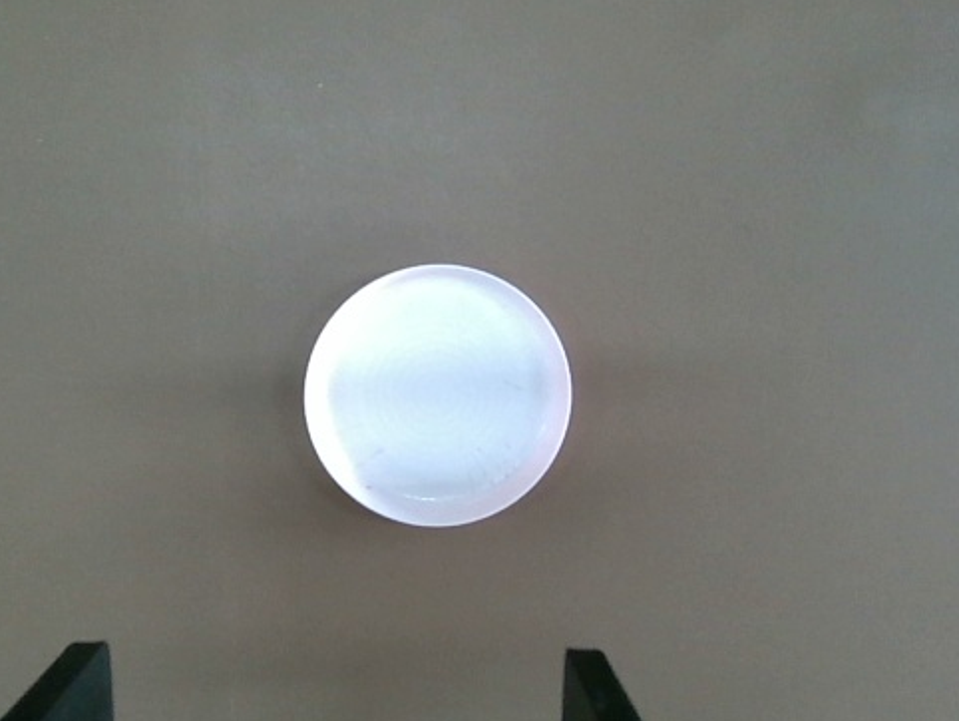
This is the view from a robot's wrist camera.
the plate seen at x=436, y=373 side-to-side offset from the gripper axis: Right 4.4cm.
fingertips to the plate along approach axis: 38.7cm.
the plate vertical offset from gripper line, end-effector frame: Up 2.4cm.
